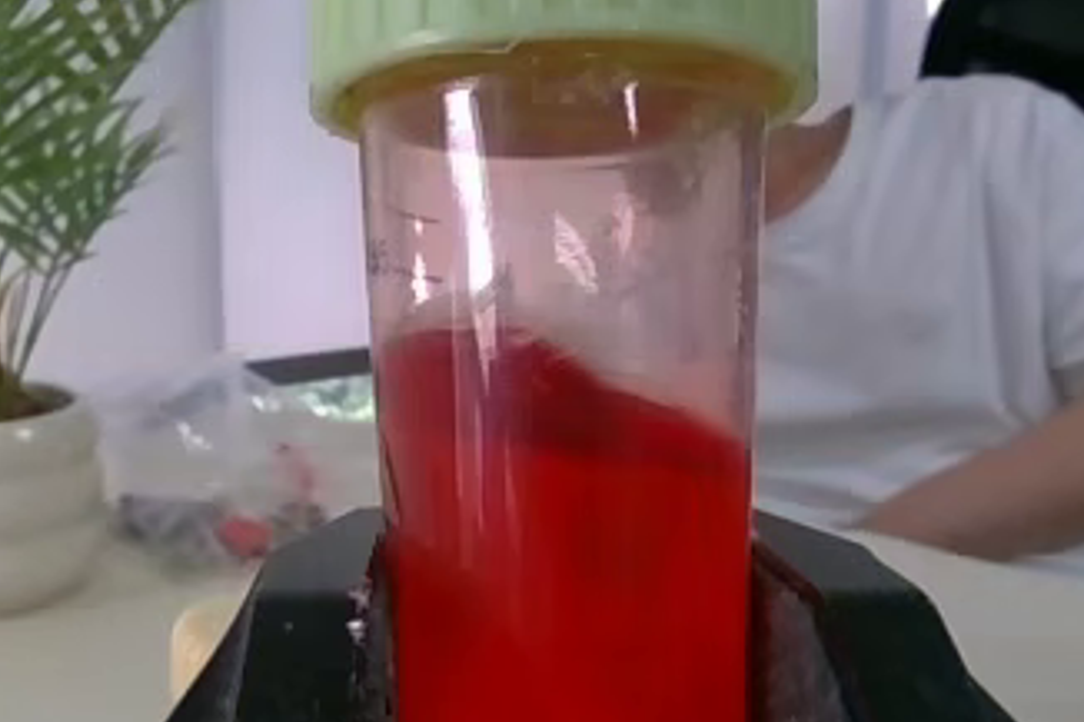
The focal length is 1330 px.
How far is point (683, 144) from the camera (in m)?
0.08
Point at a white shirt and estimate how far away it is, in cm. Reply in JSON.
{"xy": [982, 264], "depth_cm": 90.7}
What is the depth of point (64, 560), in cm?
53.1
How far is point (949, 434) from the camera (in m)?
0.93
